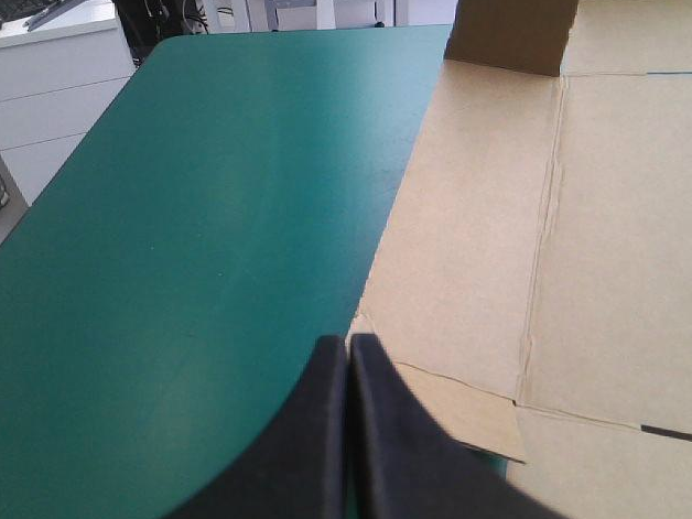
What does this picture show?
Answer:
A green tabletop with a piece of brown cardboard lying on its right side, dark gripper fingers at the bottom, and white furniture in the background.
Estimate, in the real 3D scene, the distance from the teal-green table cover located at [194, 215] to point [86, 255].
Answer:
83 mm or so.
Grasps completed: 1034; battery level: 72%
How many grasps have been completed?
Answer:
1034 grasps have been completed.
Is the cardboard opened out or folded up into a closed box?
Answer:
The cardboard is opened out, lying mostly flat.
